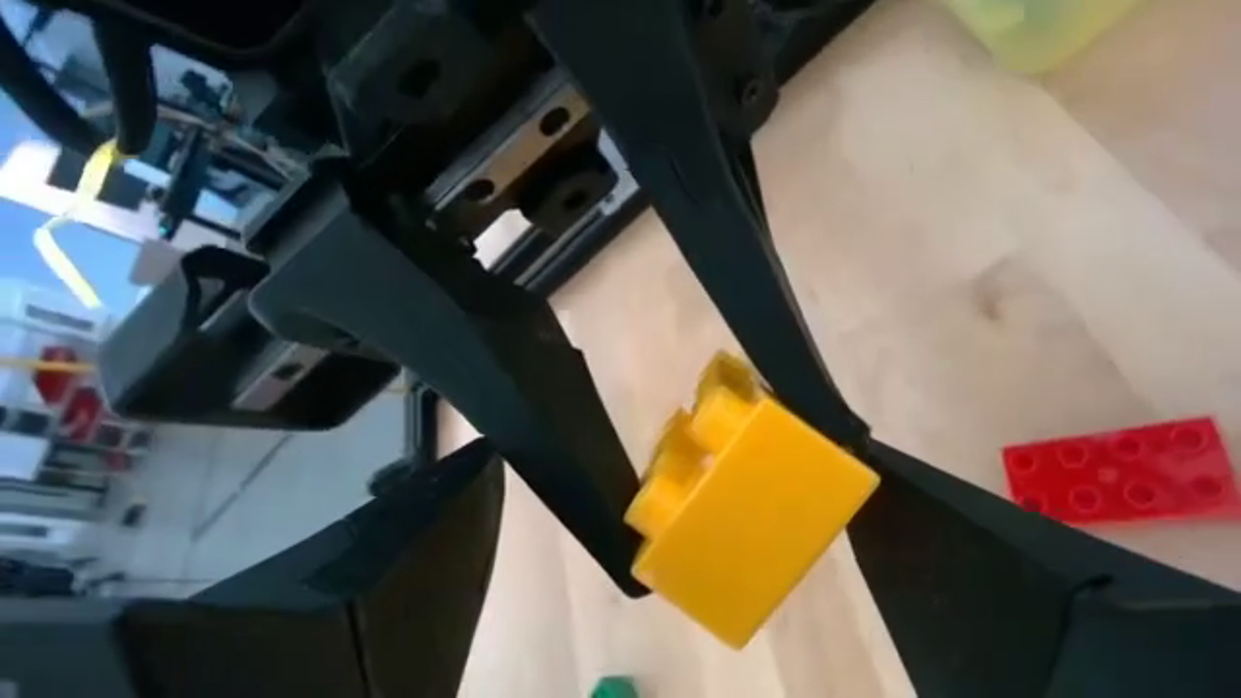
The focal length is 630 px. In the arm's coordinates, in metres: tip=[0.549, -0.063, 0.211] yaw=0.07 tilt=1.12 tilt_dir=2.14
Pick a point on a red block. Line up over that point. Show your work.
Red block: at (1148, 472)
Where the gripper would land: (1048, 611)
Gap right in the image ≈ 0.049 m
Gap up in the image ≈ 0.035 m
Image right, in the arm's axes = (cos(yaw), sin(yaw)) = (cos(0.07), sin(0.07)) = (0.998, 0.070)
Image up, in the arm's axes = (-sin(yaw), cos(yaw)) = (-0.070, 0.998)
Move = gap right × image right + gap up × image up = 0.049 × (0.998, 0.070) + 0.035 × (-0.070, 0.998) = (0.046, 0.038) m
New position = tip + move = (0.549, -0.063) + (0.046, 0.038) = (0.595, -0.025) m
Length of the move = √(0.046² + 0.038²) = 0.060 m
Lined up before moving (within 0.02 m)? 0.060 ≥ 0.02, so no
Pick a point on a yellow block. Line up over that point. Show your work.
Yellow block: at (757, 491)
Where the gripper would land: (1048, 611)
Gap right in the image ≈ 0.019 m (measured in the arm's xy plane; from this camera angle, the point appears left of the landing spot)
Gap up in the image ≈ -0.012 m (measured in the arm's xy plane; from this camera angle, the point appears above the landing spot)
Image right, in the arm's axes = (cos(yaw), sin(yaw)) = (cos(0.07), sin(0.07)) = (0.998, 0.070)
Image up, in the arm's axes = (-sin(yaw), cos(yaw)) = (-0.070, 0.998)
Move = gap right × image right + gap up × image up = 0.019 × (0.998, 0.070) + (-0.012) × (-0.070, 0.998) = (0.020, -0.011) m
New position = tip + move = (0.549, -0.063) + (0.020, -0.011) = (0.569, -0.074) m
Length of the move = √(0.020² + (-0.011)²) = 0.023 m
Lined up before moving (within 0.02 m)? 0.023 ≥ 0.02, so no
